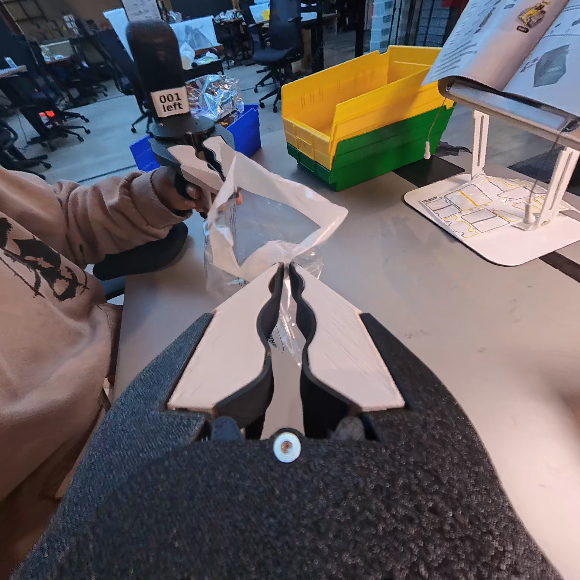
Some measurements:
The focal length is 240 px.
The spot at [231, 21] — depth, in millimeters? Use a full sentence. -> The image puts the spot at [231, 21] at a depth of 4924 millimeters.
Do you think the spot at [46, 260] or the spot at [132, 212] is closer to the camera? Use a full sentence. -> Of the spot at [46, 260] and the spot at [132, 212], the lower depth value goes to the spot at [46, 260].
Say which is more distant from the camera: the spot at [437, 562] or the spot at [467, 269]. Use a full sentence. -> Of the two, the spot at [437, 562] and the spot at [467, 269], the farther is the spot at [467, 269].
What's the distance to the spot at [129, 127] from the camera position, in millimeters? Use a full sentence. -> In camera coordinates, the spot at [129, 127] has a depth of 3769 millimeters.
